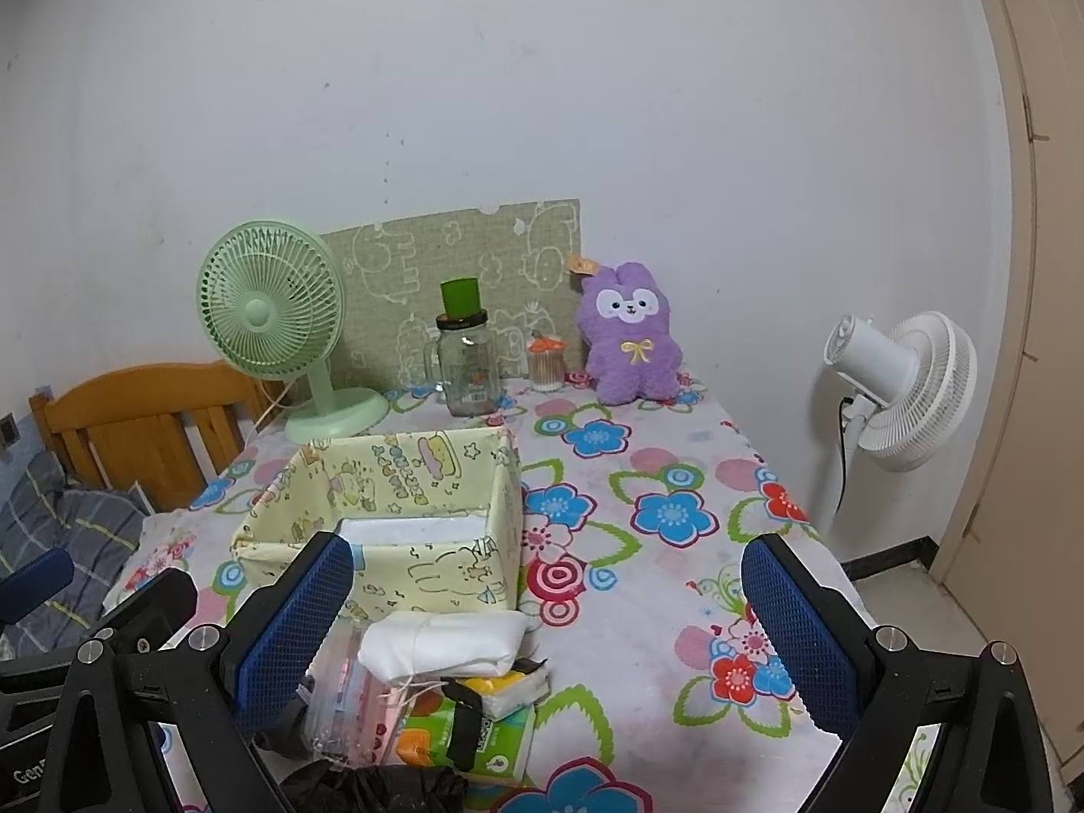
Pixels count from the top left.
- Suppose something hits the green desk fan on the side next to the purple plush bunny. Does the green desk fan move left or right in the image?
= left
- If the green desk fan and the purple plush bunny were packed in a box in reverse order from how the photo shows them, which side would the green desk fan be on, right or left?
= right
